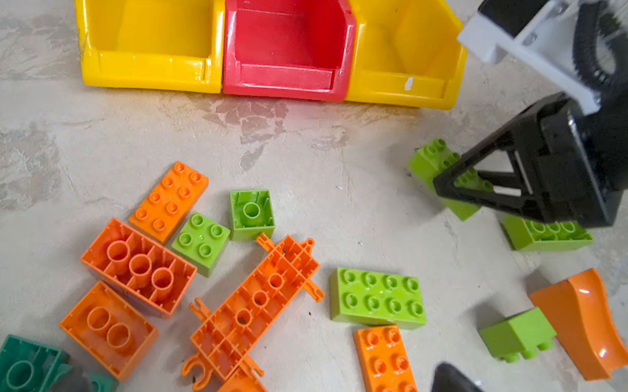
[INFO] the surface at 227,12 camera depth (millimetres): 283
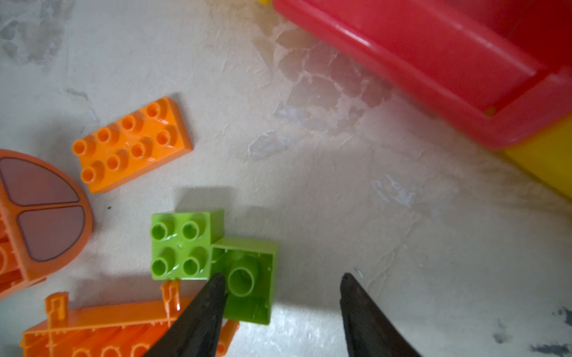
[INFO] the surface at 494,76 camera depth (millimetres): 74
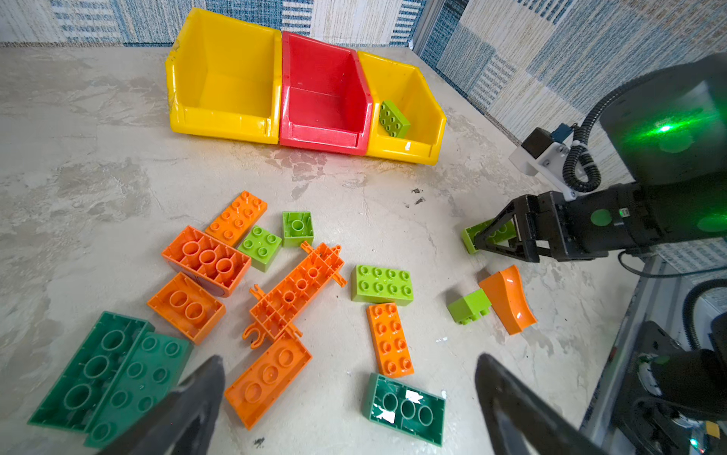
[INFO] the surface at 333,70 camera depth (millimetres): 432
